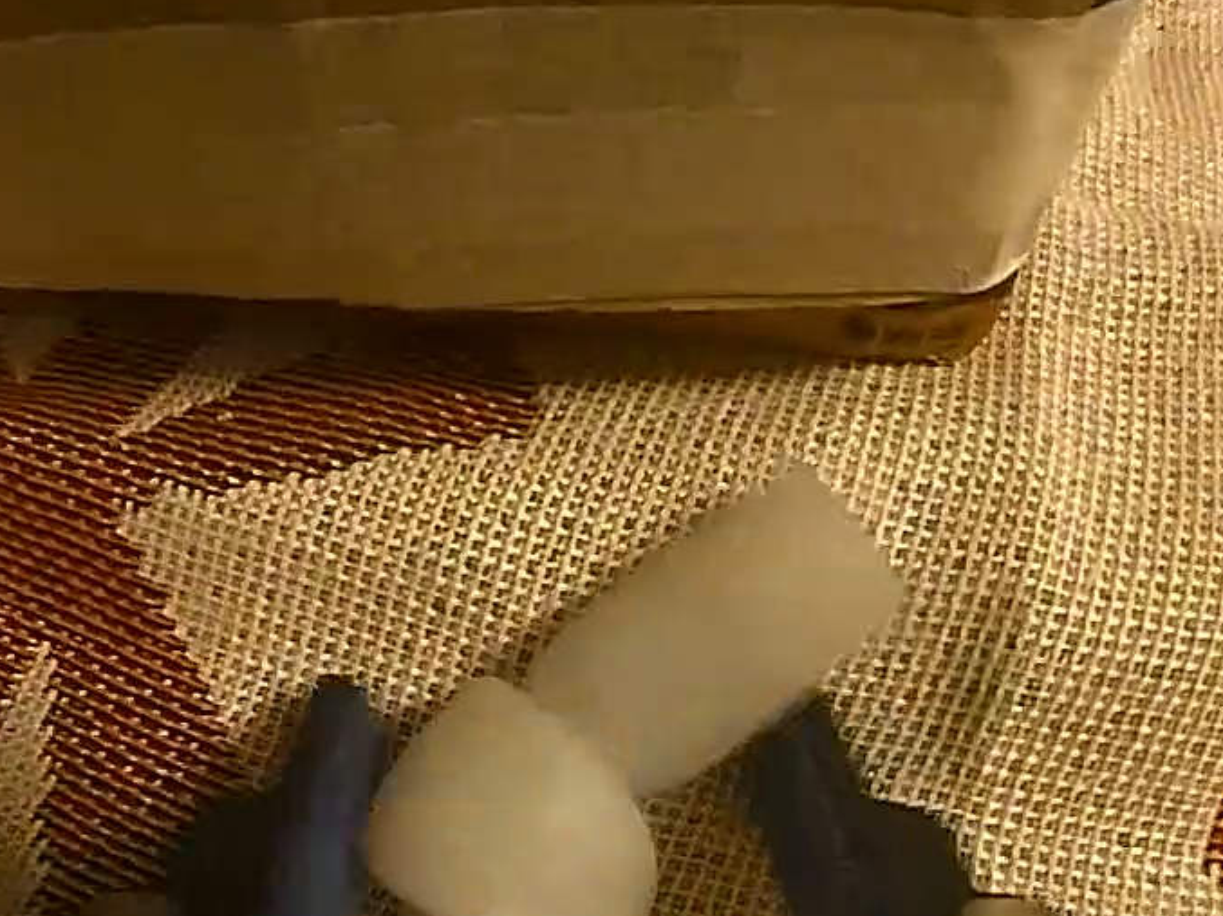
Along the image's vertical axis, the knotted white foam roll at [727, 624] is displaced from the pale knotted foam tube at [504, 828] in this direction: up.
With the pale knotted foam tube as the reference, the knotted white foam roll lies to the right in the picture.
